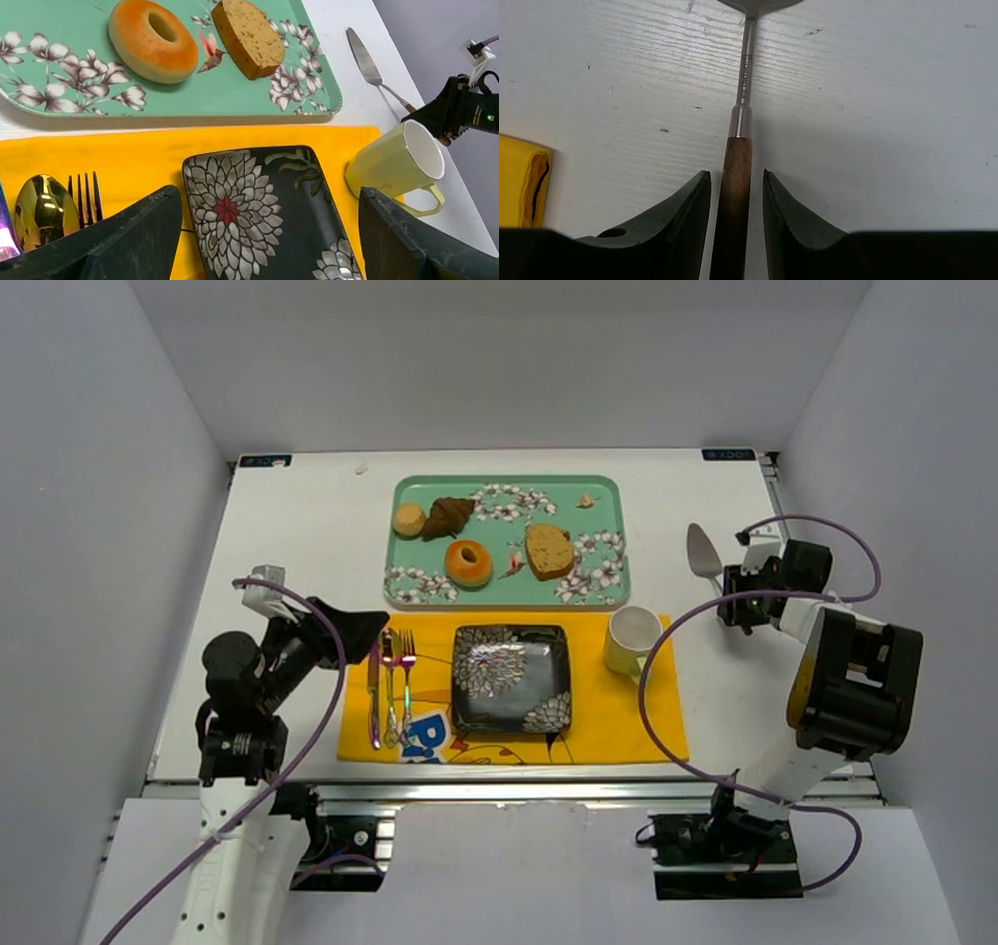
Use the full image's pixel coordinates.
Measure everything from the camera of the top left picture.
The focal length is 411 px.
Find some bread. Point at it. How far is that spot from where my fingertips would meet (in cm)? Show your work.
Where the fingertips would meet: pixel (268, 195), depth ≈ 14.9 cm
Bread: pixel (154, 41), depth ≈ 40.0 cm
Forward = object depth - fingertip depth = 40.0 - 14.9 = 25.1 cm
Right of the fingertips ≈ -12.0 cm
Down from the fingertips ≈ -12.3 cm
Straight-line distance = √(forward² + right² + down²) = √(25.1² + (-12.0)² + (-12.3)²) = 30.4 cm
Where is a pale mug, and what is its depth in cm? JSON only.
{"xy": [401, 168], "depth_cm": 49.1}
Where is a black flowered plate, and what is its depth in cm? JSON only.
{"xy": [313, 208], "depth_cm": 47.9}
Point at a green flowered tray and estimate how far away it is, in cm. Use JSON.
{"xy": [20, 21], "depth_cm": 36.1}
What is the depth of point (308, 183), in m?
0.487
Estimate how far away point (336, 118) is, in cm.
61.9
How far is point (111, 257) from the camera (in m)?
0.088
